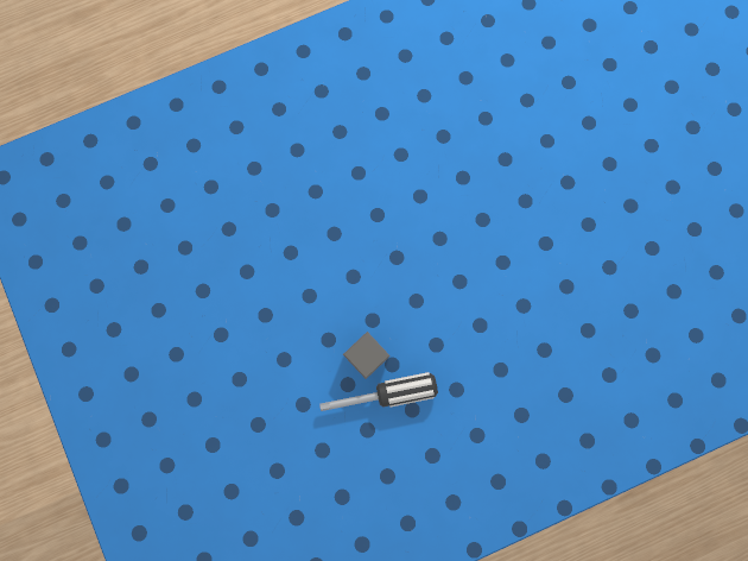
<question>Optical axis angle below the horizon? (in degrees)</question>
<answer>83 degrees</answer>
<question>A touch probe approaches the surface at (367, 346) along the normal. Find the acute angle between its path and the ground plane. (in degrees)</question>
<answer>90 degrees</answer>
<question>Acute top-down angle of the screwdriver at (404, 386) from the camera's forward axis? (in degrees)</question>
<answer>76 degrees</answer>
